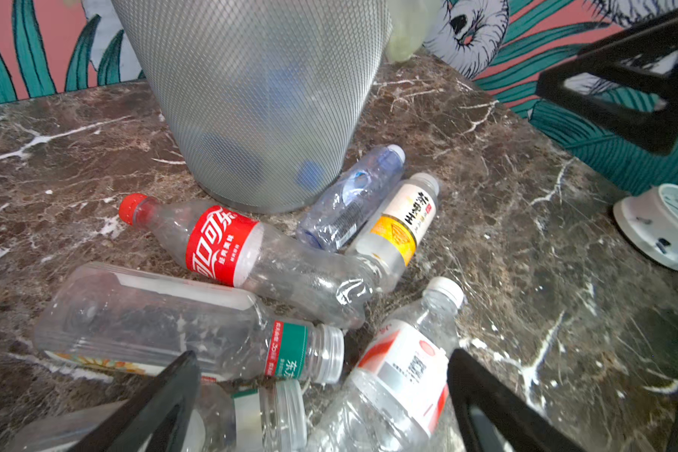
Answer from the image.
Imagine arms parked at each side of the frame. Which arm, left or right, would need to stretch more to reach the white cap @ column 442, row 284?
(1) right (2) left

2

For a loop over y counting up from 0 in top-left-origin pixel coordinates, which is reached first, the blue-capped bottle @ column 352, row 198 or the white cap @ column 442, row 284?
(1) the white cap (2) the blue-capped bottle

2

A hand sweeping in sideways from the right side of the frame would come level with which one first, the white-and-red label @ column 221, row 231 or the white cap @ column 442, row 284?
(1) the white cap (2) the white-and-red label

1

If the items were listed from top to bottom as they appear in the image, would the white cap @ column 442, row 284 come after the blue-capped bottle @ column 352, row 198?
(1) no (2) yes

2

Using pixel coordinates with the origin at the top-left corner, does the white-and-red label @ column 221, row 231 have a larger x value than the blue-capped bottle @ column 352, row 198?
(1) no (2) yes

1

